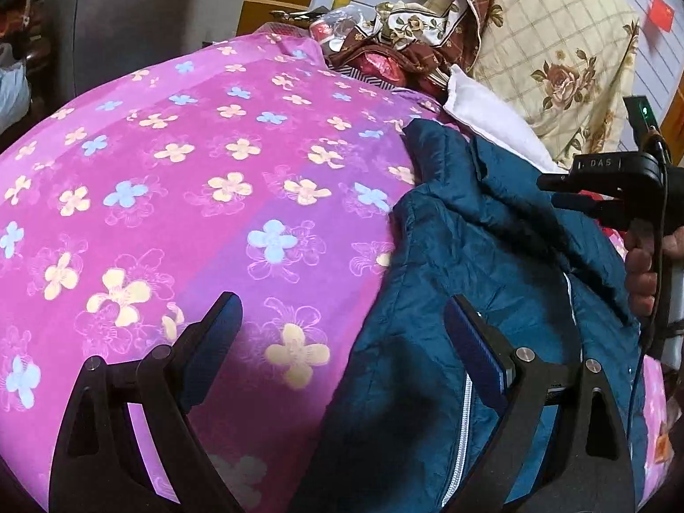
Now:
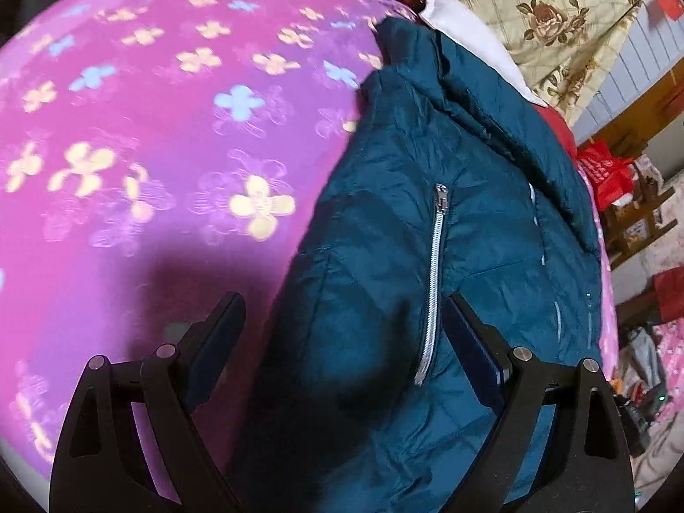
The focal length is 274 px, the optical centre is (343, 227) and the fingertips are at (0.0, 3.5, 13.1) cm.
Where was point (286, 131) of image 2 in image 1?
[320, 273]
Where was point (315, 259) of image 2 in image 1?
[350, 409]
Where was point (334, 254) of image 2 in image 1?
[368, 407]
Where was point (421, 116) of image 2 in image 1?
[455, 240]
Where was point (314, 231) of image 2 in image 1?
[349, 382]
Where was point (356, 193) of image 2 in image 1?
[389, 341]
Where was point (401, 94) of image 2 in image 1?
[434, 223]
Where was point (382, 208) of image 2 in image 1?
[416, 355]
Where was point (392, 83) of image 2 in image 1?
[425, 211]
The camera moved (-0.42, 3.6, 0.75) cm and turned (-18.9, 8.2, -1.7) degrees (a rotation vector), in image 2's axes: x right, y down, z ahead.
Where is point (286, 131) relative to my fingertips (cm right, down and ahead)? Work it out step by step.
Same point in image 1: (320, 273)
Lens distortion: too large to triangulate
Depth ≈ 18.3 cm
Right of the camera ≈ -4.0 cm
Down from the camera ≈ -6.8 cm
Offset = (right, down, depth) - fingertips = (-4.0, -6.8, 18.3) - (0.0, 3.5, 13.1) = (-4.0, -10.3, 5.2) cm
Between the fingers? no
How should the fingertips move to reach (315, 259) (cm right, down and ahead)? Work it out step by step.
Same point in image 1: (350, 409)
Lens distortion: too large to triangulate
Depth ≈ 13.7 cm
Right of the camera = (x - centre x) · depth / focal length = (315 - 343) · 13.7 / 274 = -1.4 cm
Down from the camera = (y - centre y) · depth / focal length = (259 - 227) · 13.7 / 274 = 1.6 cm
Offset = (right, down, depth) - fingertips = (-1.4, 1.6, 13.7) - (0.0, 3.5, 13.1) = (-1.4, -1.9, 0.6) cm
Between the fingers? maybe
